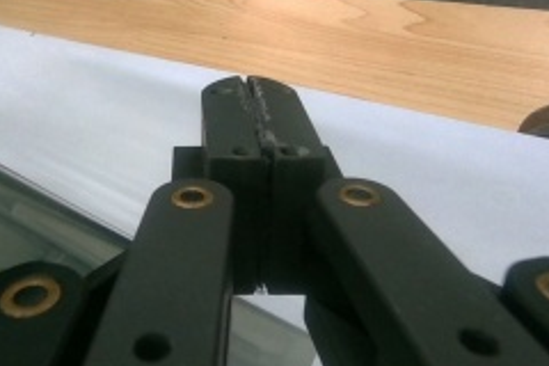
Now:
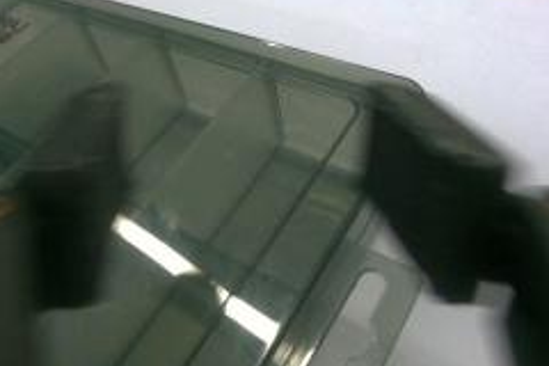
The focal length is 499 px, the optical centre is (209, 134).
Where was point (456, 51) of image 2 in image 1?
hidden
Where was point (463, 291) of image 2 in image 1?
on the gripper
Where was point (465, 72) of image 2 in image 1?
hidden
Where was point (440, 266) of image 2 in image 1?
on the gripper
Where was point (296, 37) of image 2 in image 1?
hidden
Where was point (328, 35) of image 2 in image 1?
hidden
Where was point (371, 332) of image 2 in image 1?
out of view
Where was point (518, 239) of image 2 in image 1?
on the gripper
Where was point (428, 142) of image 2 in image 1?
on the gripper
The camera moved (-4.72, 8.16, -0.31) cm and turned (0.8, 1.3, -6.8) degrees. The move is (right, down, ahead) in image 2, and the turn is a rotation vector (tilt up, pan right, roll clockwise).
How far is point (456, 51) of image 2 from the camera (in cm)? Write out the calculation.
Same point in image 1: hidden, so can't triangulate
Depth ≈ 20.8 cm
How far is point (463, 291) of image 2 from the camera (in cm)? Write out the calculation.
Same point in image 1: it moves with the camera, so can't triangulate
Depth ≈ 7.8 cm
